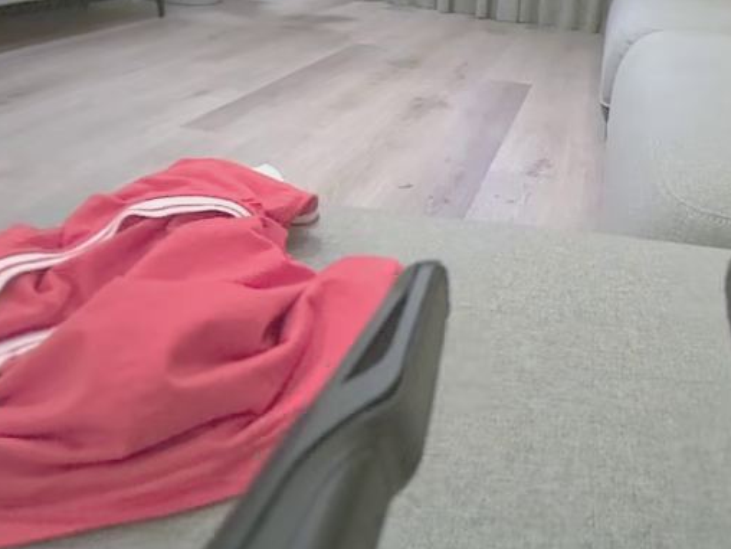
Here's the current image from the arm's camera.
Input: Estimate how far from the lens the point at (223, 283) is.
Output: Around 0.30 metres.
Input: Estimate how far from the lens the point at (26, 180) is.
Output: Around 1.53 metres.
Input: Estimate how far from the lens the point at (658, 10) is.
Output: Around 1.84 metres.
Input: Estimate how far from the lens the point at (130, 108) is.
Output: Around 1.94 metres.
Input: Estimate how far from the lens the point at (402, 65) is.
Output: Around 2.50 metres.
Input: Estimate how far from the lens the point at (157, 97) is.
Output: Around 2.03 metres.
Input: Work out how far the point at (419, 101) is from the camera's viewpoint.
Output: It's 2.11 metres away.
